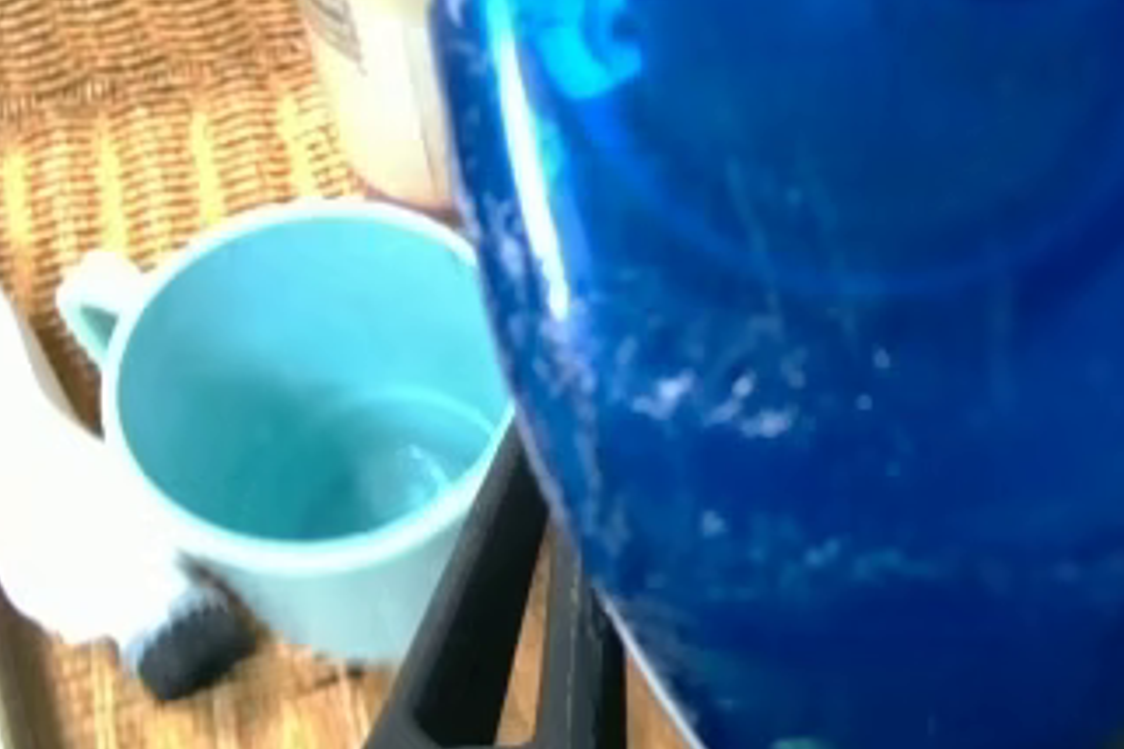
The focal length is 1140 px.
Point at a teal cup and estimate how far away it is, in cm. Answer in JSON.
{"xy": [295, 351], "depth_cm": 26.2}
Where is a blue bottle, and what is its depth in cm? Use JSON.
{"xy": [919, 176], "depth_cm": 5.3}
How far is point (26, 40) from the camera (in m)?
0.342
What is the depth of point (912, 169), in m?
0.053
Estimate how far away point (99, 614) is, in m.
0.265
